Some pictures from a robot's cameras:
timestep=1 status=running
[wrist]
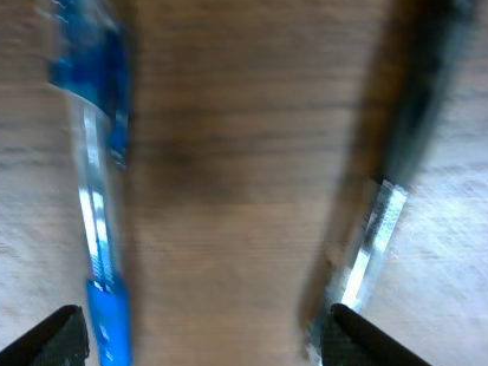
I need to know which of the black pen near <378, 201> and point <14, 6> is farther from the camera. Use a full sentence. Given the black pen near <378, 201> and point <14, 6>, the farther one from the lens is the black pen near <378, 201>.
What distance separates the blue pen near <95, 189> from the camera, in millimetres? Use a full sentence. In this image, the depth of the blue pen near <95, 189> is roughly 101 millimetres.
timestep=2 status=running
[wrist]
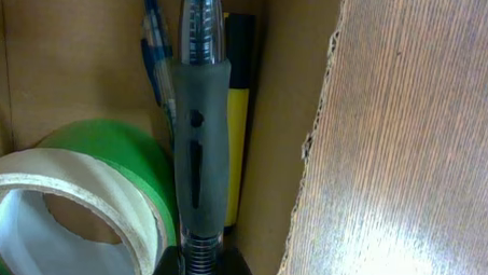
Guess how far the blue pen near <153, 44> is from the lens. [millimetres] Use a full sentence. Measured from the camera, the blue pen near <153, 44> is 171 millimetres away.
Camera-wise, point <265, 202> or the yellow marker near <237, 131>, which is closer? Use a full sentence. Between the yellow marker near <237, 131> and point <265, 202>, the nearer to the camera turns out to be point <265, 202>.
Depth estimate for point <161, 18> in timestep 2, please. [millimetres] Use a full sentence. Judging by eye, point <161, 18> in timestep 2 is 170 millimetres from the camera.
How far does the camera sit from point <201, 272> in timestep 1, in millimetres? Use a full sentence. The z-distance from the camera to point <201, 272> in timestep 1 is 120 millimetres.
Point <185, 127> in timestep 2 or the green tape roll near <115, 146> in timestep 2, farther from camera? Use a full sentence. Between point <185, 127> in timestep 2 and the green tape roll near <115, 146> in timestep 2, the object deeper in the scene is the green tape roll near <115, 146> in timestep 2.
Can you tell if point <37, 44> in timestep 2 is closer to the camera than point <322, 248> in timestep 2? Yes.
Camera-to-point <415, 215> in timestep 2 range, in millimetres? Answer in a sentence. The camera's distance to point <415, 215> in timestep 2 comes out to 234 millimetres.
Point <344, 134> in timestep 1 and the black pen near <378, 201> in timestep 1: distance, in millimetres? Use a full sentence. From point <344, 134> in timestep 1 to the black pen near <378, 201> in timestep 1 it is 23 millimetres.
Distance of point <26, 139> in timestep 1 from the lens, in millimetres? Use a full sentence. Looking through the camera, point <26, 139> in timestep 1 is about 93 millimetres away.
